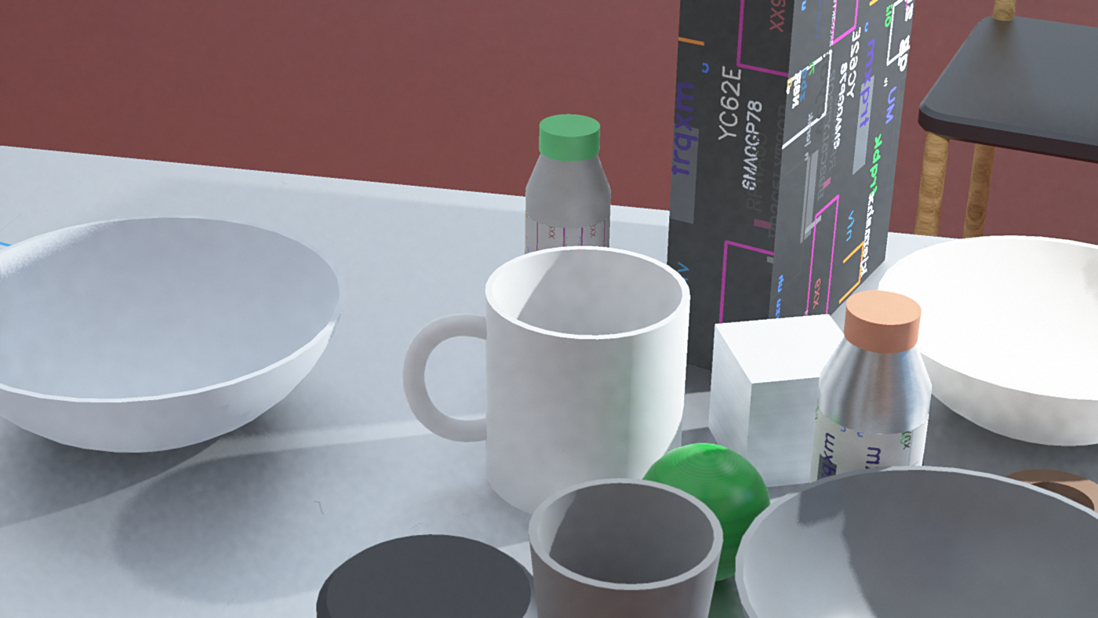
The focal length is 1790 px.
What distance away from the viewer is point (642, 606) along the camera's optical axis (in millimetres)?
578

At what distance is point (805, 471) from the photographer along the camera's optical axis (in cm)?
80.5

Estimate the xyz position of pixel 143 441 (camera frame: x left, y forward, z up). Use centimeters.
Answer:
(17.8, 78.1, -5.8)

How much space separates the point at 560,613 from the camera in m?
0.592

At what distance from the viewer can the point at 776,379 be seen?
2.557 ft

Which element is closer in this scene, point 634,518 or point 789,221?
point 634,518

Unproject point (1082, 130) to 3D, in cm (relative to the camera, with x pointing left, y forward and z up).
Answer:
(-61.5, 205.7, 20.6)

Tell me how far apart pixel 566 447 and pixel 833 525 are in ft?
0.388

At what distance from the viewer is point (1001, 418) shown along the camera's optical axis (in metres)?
0.805

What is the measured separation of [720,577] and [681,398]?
0.306ft

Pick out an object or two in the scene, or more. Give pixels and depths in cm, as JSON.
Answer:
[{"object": "mug", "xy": [568, 380], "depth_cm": 74.5}, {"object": "bowl", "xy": [158, 328], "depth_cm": 90.7}]

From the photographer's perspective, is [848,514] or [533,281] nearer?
[848,514]

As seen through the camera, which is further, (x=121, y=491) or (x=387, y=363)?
(x=387, y=363)

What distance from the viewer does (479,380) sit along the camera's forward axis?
0.885 meters

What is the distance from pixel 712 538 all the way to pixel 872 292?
6.62 inches

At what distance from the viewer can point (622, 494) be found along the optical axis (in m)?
0.631

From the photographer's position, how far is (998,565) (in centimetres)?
71.6

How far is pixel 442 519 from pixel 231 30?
309.1 cm
